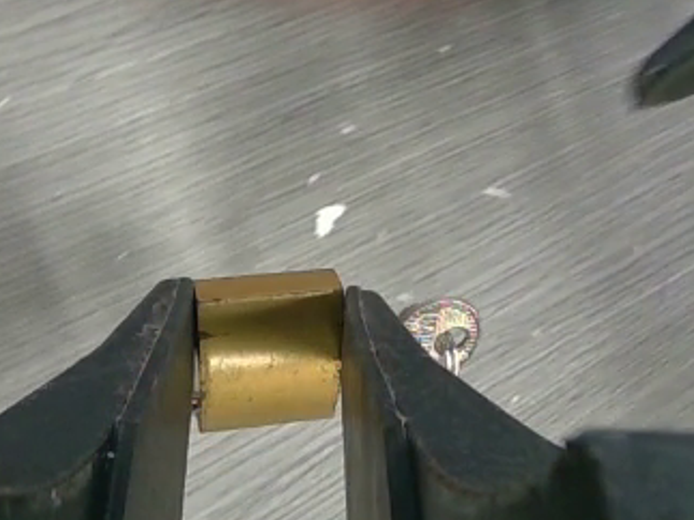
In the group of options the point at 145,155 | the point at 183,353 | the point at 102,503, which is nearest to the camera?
the point at 102,503

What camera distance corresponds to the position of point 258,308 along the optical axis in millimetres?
143

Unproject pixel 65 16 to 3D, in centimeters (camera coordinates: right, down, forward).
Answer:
(-7.1, -6.2, 20.5)

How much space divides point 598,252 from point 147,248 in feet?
0.552

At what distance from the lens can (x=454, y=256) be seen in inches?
10.89

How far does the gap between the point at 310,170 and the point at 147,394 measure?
6.24 inches

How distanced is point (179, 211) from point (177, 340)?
0.370 ft

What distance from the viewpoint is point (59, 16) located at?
0.669 ft

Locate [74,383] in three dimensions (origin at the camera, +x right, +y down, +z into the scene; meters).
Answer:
(-0.031, 0.014, 0.096)

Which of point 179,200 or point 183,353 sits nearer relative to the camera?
point 183,353

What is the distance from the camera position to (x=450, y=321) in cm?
27.8

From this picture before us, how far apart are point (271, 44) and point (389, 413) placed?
16.7cm

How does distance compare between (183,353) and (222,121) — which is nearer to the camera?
(183,353)

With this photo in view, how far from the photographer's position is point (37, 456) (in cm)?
7.3

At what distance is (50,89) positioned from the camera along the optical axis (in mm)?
205

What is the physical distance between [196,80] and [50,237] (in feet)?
0.189

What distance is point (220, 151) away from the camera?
0.230m

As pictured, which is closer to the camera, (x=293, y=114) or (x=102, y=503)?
(x=102, y=503)

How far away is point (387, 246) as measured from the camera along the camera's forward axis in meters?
0.262

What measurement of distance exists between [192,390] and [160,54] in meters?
0.113

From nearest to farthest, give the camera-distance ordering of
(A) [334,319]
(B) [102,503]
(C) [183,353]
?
1. (B) [102,503]
2. (C) [183,353]
3. (A) [334,319]

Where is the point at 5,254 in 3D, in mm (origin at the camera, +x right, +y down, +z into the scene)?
(-85, -1, 203)

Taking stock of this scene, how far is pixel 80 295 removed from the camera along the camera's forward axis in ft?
0.701
